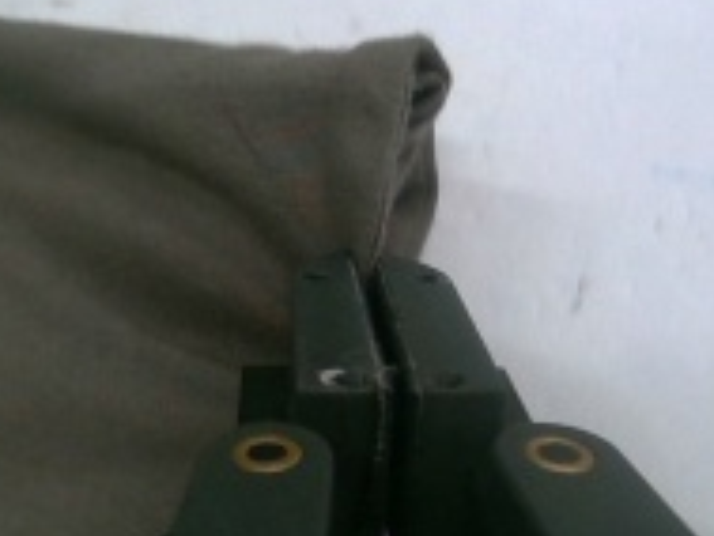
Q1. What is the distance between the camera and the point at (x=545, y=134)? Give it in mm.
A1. 154

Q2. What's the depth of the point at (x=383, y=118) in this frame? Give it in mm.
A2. 111

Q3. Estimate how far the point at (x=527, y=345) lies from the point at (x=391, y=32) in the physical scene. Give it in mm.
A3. 79

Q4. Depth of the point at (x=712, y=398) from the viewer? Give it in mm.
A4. 123

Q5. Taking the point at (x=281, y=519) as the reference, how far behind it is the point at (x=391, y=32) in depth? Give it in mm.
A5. 115

